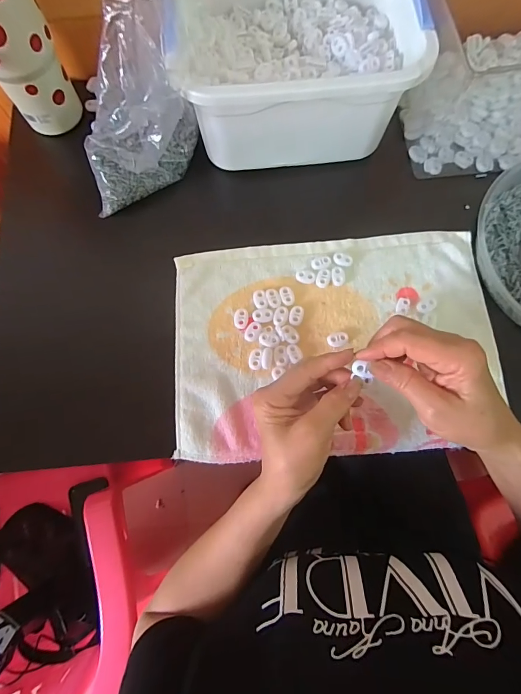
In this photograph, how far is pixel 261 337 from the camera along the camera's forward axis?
0.385 metres

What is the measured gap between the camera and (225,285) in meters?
0.404

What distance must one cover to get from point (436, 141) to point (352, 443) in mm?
382

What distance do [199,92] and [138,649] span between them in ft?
1.632

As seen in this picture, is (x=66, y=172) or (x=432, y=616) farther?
(x=66, y=172)

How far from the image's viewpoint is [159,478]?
1.065 meters

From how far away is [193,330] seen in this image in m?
0.393

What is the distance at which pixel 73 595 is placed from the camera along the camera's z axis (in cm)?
76.4

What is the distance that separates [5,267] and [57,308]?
0.233 feet

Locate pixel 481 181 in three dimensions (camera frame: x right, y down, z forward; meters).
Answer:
(0.269, -0.201, 0.447)

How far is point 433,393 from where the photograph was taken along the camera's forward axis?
0.267 m

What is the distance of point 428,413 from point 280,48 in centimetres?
42.7

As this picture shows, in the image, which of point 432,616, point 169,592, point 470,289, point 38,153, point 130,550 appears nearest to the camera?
point 432,616

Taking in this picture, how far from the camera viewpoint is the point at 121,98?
1.280 ft

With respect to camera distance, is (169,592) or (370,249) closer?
(169,592)

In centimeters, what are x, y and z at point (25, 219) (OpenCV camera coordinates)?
(-27.9, -15.1, 43.3)

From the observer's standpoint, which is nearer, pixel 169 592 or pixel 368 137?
pixel 169 592

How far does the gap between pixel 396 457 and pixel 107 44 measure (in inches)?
22.56

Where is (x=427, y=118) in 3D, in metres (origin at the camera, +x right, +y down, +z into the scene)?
(0.207, -0.283, 0.455)

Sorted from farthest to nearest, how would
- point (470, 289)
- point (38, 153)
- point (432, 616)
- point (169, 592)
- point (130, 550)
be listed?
point (130, 550) > point (38, 153) > point (470, 289) > point (169, 592) > point (432, 616)

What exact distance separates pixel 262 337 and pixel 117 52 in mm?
315

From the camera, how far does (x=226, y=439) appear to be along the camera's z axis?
36.2cm

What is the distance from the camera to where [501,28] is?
0.500 metres
